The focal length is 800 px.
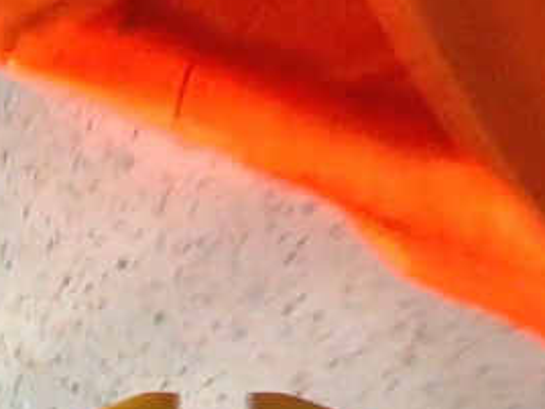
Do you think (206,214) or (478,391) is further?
(206,214)

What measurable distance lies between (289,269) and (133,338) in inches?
2.40

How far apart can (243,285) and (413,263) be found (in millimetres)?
57

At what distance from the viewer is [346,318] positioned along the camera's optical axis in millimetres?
262

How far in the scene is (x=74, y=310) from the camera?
28.8 centimetres

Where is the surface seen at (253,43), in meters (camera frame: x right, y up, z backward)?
(-0.007, 0.054, -0.266)

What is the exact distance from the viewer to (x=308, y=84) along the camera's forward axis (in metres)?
0.259

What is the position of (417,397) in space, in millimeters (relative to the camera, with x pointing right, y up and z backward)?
(44, -58, -253)

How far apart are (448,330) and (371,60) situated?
8.8 centimetres

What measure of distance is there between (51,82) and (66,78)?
29 millimetres

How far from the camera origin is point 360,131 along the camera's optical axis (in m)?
0.250

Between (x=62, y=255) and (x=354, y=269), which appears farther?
(x=62, y=255)

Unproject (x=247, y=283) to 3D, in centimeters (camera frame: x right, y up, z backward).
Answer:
(-0.9, -2.6, -27.3)

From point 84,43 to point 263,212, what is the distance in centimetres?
8.6

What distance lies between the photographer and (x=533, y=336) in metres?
0.247

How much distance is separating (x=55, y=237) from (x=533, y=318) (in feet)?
0.546

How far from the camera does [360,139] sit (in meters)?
0.250

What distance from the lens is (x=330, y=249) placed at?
26.7 centimetres

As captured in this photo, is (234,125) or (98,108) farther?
(98,108)

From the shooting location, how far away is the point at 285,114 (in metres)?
0.257

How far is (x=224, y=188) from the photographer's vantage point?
0.918 feet
